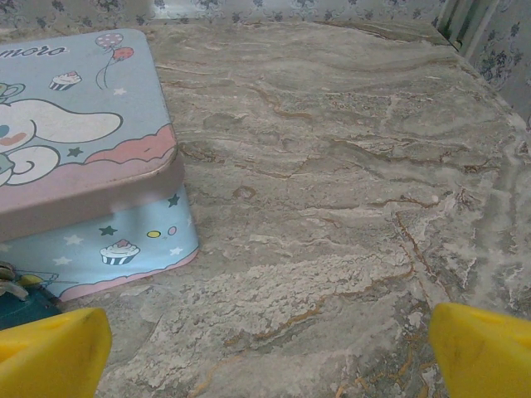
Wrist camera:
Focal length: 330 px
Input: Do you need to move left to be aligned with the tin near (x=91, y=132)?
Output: Yes.
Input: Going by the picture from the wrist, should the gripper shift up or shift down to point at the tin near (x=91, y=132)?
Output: Up.
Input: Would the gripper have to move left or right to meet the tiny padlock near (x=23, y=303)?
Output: Left.
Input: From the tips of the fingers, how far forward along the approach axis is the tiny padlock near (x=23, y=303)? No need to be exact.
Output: 4 cm.
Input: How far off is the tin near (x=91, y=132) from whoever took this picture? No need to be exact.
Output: 13 cm.
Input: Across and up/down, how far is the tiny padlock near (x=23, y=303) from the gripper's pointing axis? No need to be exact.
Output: 10 cm left, 3 cm down.
